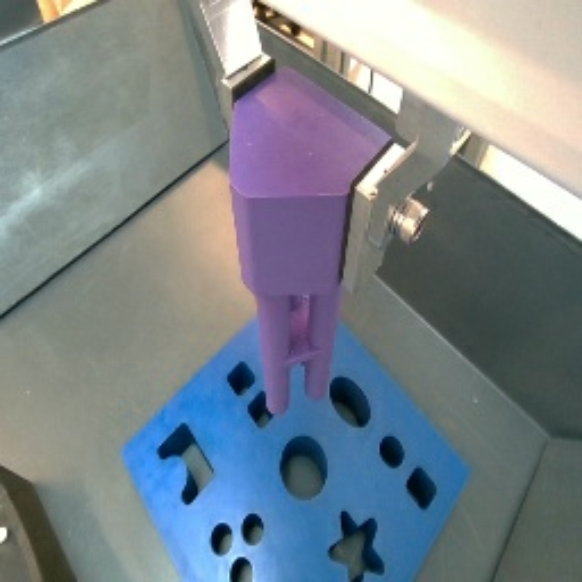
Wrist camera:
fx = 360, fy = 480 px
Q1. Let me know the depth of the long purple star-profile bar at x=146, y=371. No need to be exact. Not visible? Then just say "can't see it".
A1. can't see it

Q2. What's the spatial distance between the flat blue block at x=239, y=453 and the spot at pixel x=35, y=144? No need to be exact. Not visible? Then just say "can't see it".
A2. 0.38m.

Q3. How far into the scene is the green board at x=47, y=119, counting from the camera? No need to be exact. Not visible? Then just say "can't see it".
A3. can't see it

Q4. Can you see the prongs?
A4. Yep.

